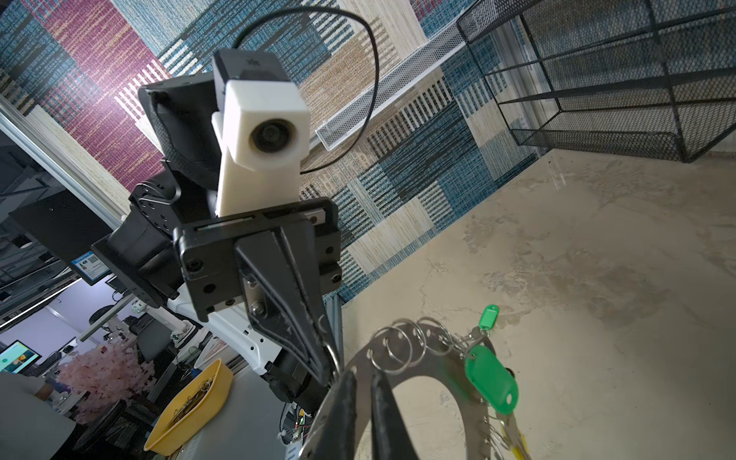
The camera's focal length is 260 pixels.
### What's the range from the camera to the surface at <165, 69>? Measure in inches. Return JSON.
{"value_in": 23.0}

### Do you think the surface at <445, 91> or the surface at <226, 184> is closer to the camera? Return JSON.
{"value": "surface at <226, 184>"}

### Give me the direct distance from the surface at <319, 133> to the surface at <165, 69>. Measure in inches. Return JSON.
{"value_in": 14.5}

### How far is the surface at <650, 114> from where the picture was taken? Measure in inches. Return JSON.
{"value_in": 17.6}

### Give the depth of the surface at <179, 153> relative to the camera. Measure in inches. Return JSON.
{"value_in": 7.4}

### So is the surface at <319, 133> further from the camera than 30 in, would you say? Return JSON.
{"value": false}

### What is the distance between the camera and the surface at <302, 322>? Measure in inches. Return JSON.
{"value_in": 4.9}

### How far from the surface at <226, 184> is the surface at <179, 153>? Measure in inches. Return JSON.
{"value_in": 3.1}

